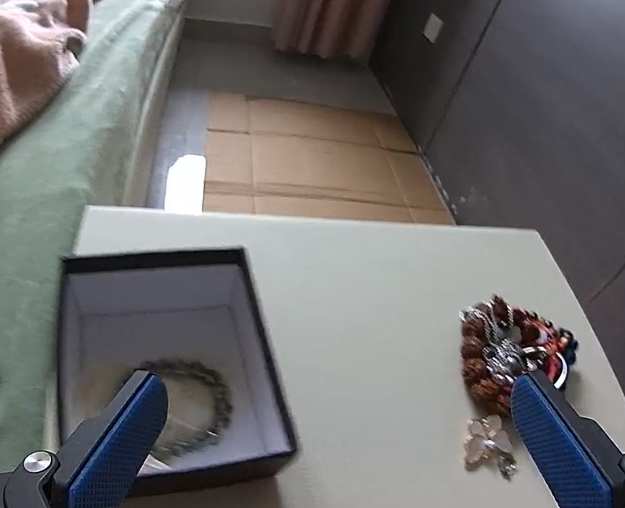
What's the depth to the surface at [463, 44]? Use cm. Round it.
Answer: 105 centimeters
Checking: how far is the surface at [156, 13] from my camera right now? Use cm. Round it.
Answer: 62 centimeters
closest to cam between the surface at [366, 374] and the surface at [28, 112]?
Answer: the surface at [366, 374]
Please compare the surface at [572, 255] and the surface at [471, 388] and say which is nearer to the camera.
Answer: the surface at [471, 388]
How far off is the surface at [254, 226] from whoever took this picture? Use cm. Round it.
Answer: 32 centimeters
